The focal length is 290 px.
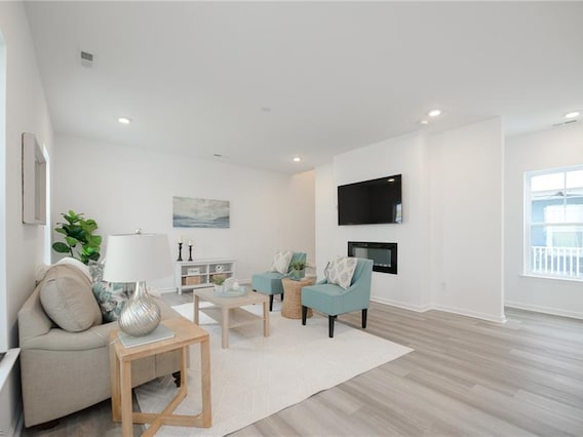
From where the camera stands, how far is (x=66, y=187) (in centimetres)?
478

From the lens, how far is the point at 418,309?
4290mm

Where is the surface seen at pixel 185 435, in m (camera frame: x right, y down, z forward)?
(-0.60, 1.24, 1.68)

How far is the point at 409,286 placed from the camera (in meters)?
4.44

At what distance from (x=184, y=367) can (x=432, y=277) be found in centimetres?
377

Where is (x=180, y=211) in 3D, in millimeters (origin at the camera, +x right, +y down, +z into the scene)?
(-2202, -135, 5853)

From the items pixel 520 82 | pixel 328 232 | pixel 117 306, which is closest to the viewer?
pixel 117 306

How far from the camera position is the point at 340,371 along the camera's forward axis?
96.1 inches

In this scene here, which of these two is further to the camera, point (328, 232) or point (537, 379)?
point (328, 232)

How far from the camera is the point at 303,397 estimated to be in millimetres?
2064

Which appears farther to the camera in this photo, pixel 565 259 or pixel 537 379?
pixel 565 259

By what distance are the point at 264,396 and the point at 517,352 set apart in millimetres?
2518

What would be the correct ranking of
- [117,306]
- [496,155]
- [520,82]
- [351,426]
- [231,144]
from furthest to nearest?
[231,144] > [496,155] > [520,82] > [117,306] > [351,426]

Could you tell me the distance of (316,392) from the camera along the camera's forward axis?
213 cm

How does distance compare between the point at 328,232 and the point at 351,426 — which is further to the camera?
the point at 328,232

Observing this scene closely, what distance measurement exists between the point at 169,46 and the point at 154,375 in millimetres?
2526

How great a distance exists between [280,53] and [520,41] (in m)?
1.91

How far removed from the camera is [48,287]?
179 centimetres

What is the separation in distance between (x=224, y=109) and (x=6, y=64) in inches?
87.2

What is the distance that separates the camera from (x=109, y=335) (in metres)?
1.85

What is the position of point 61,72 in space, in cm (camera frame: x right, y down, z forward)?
(-218, -139, 282)

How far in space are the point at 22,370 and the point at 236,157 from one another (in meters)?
4.86

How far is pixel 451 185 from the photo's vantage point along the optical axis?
4.36 metres
